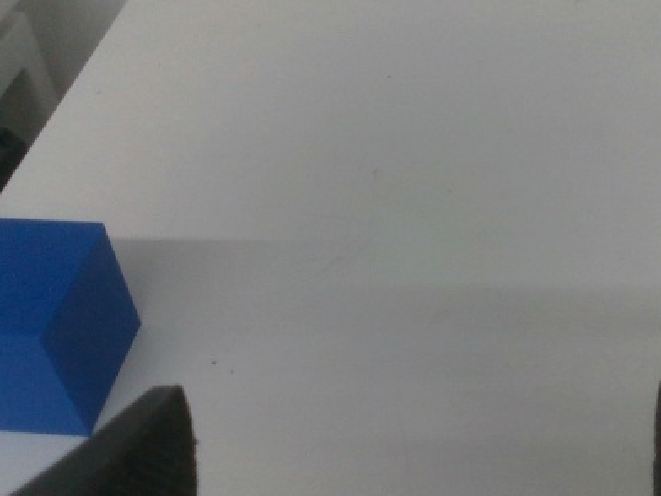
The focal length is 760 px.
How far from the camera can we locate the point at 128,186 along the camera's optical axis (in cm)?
34.9

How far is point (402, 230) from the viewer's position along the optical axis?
0.310 m

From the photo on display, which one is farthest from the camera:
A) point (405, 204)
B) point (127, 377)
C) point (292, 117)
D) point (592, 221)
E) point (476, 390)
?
point (292, 117)

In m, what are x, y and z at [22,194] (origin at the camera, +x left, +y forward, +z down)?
(0.133, 0.350, -0.023)

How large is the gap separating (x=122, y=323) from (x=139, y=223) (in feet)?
0.233

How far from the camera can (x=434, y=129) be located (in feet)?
1.197

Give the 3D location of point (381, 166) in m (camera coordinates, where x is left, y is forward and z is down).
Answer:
(-0.023, 0.345, -0.037)

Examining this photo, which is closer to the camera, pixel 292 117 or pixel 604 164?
pixel 604 164

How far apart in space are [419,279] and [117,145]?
17.1 cm

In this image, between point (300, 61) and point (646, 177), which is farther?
point (300, 61)

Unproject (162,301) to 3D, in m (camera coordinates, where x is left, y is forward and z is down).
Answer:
(0.061, 0.291, 0.020)

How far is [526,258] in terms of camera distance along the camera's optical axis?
28.9cm

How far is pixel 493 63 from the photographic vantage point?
16.05 inches

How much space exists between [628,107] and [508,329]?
0.165 m

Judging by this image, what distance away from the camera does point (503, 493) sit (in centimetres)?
21.6

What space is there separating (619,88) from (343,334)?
21.2cm

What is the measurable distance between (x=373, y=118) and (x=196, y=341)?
155 mm

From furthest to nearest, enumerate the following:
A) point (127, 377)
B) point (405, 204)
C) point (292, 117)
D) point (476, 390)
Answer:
point (292, 117), point (405, 204), point (127, 377), point (476, 390)

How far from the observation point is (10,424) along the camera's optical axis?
24.9 cm

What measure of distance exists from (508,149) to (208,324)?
0.523 feet

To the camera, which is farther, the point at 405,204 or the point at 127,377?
the point at 405,204

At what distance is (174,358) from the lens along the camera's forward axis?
10.60 inches

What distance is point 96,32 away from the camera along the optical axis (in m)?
0.633
